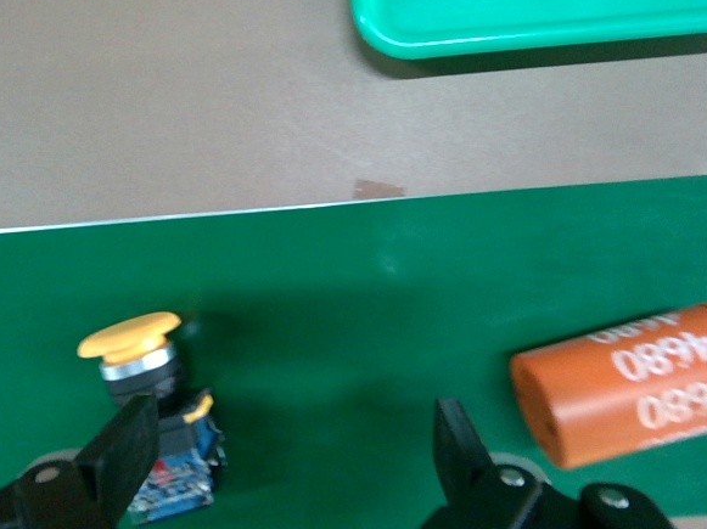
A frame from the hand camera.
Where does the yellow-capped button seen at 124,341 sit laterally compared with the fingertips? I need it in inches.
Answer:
2.8 left
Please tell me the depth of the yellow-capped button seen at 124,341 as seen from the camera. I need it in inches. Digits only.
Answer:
7.3
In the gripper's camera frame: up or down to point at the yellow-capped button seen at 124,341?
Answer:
up
